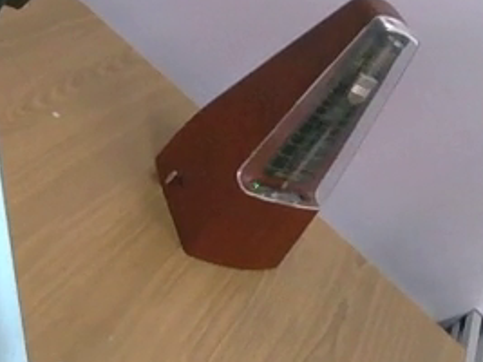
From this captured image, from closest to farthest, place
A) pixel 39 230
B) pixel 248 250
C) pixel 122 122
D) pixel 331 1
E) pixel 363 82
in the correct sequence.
1. pixel 39 230
2. pixel 363 82
3. pixel 248 250
4. pixel 122 122
5. pixel 331 1

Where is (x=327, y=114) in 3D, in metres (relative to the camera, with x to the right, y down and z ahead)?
(0.056, -0.042, 0.481)

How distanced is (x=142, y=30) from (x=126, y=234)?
299 millimetres

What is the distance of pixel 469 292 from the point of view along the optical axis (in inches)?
28.12

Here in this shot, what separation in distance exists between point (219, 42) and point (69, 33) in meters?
0.151

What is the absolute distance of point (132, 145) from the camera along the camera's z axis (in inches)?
22.09

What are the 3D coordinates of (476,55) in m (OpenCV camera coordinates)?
(0.194, -0.103, 0.629)

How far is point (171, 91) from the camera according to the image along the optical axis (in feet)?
2.150

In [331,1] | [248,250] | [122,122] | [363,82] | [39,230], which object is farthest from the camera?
[331,1]

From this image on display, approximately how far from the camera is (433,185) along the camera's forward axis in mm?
684

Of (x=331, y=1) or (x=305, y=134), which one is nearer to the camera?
(x=305, y=134)

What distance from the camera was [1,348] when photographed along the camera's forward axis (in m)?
0.148

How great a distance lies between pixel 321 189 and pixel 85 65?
226 millimetres

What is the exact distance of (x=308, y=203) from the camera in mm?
524

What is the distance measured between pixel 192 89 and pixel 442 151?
0.802ft

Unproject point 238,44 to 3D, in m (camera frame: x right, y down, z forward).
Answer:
(-0.005, -0.128, 0.692)

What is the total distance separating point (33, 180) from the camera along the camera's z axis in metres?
0.464

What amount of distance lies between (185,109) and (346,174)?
6.87 inches

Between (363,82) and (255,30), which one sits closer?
(363,82)

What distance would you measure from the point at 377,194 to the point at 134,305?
0.334m

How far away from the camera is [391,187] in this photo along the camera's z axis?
69.8 centimetres

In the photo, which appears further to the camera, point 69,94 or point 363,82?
point 69,94

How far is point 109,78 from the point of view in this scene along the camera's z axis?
60.5 centimetres
